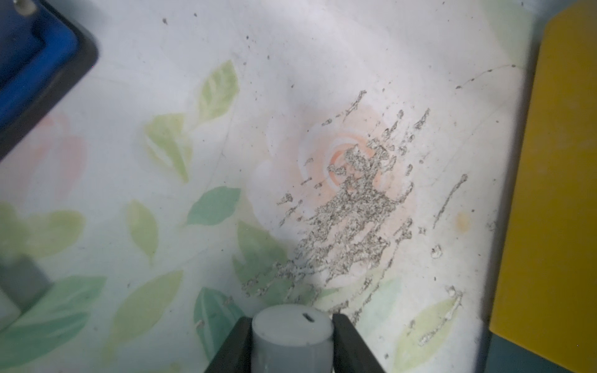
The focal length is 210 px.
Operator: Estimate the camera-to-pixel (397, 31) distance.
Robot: That's 5.1 in.
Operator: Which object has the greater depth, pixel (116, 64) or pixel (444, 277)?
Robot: Pixel (444, 277), I'd say.
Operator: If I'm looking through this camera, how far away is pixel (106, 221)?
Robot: 3.6 in or so.
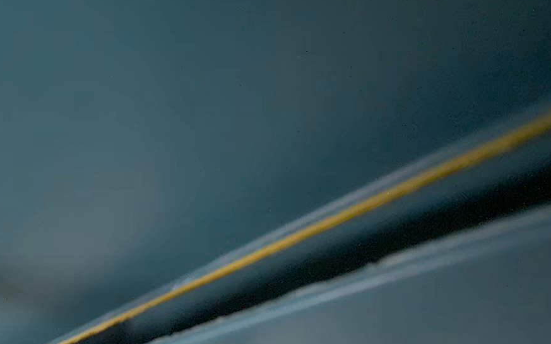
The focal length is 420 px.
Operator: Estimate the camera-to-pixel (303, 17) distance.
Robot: That's 1.5 in.
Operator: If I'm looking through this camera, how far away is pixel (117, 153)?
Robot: 1.6 in or so.
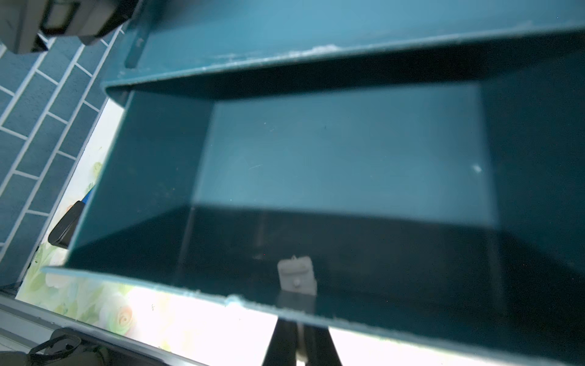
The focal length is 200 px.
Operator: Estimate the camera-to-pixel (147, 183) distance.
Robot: That's 4.2 in.
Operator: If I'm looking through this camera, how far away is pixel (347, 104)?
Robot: 4.8 in or so.
